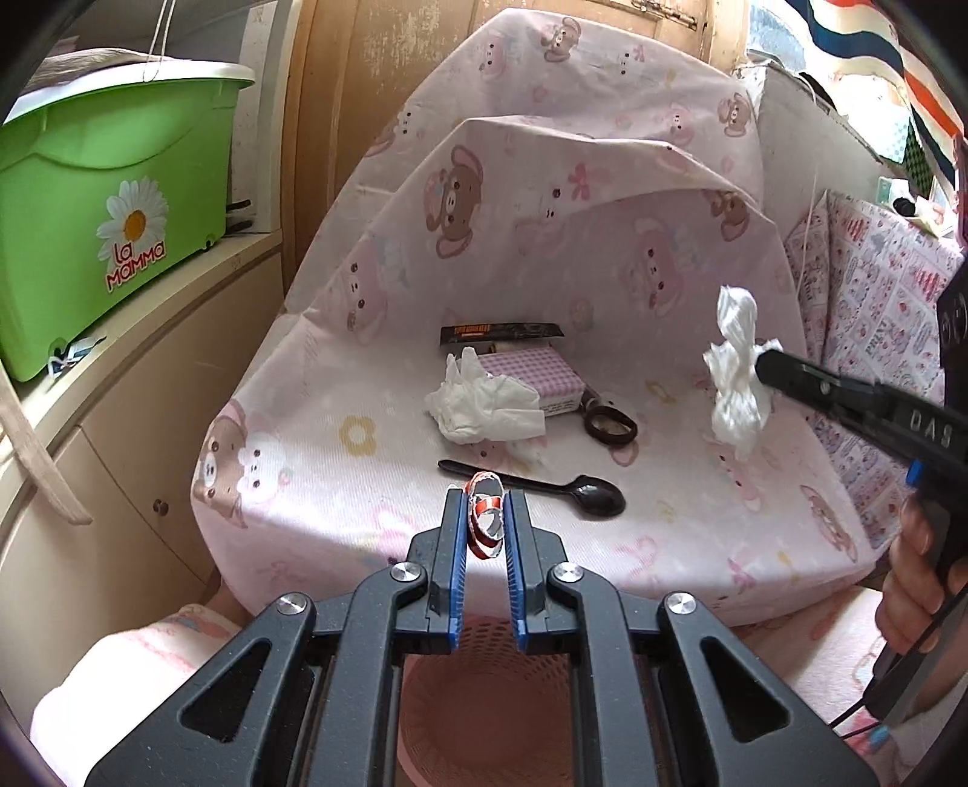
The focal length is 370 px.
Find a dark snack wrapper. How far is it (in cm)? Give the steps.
Position in the image: (501, 333)
Opposite edges: (440, 336), (560, 328)
Span in the image = sqrt((560 - 440)^2 + (336 - 328)^2) = 120 px
Physical span ≈ 10.0 cm
Depth = focal length * physical span / span in the image = 370 * 10.0 / 120 = 30.8 cm
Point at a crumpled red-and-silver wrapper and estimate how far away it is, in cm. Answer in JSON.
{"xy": [486, 515], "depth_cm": 11.7}
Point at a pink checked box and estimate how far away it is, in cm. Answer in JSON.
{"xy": [539, 373], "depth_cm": 25.8}
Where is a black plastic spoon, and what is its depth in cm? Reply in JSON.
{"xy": [545, 488], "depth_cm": 21.4}
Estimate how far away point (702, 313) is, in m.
0.298
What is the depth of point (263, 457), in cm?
19.6
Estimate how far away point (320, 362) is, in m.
0.252
